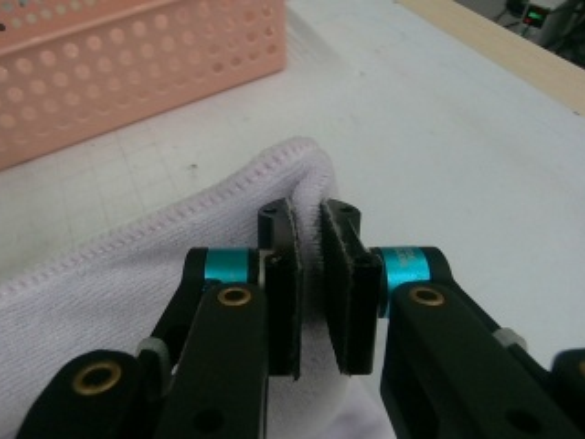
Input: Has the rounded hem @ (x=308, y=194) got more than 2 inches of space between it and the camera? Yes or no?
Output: yes
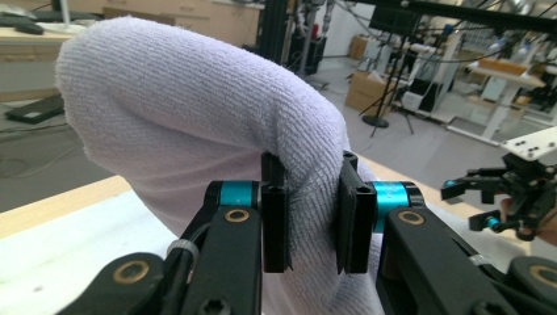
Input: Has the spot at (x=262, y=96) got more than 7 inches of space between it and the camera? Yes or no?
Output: no
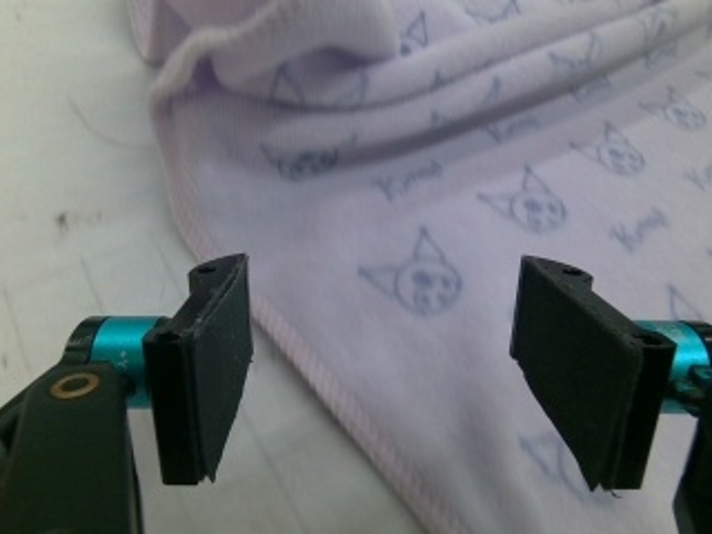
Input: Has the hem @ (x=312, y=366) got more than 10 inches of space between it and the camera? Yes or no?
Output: no
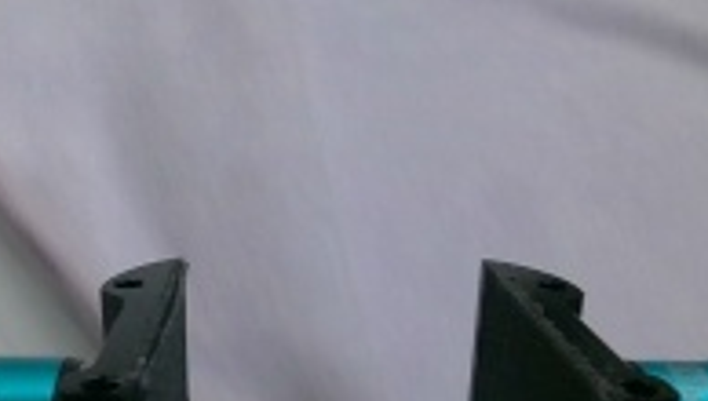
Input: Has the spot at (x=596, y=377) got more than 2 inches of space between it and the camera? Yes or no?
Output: yes
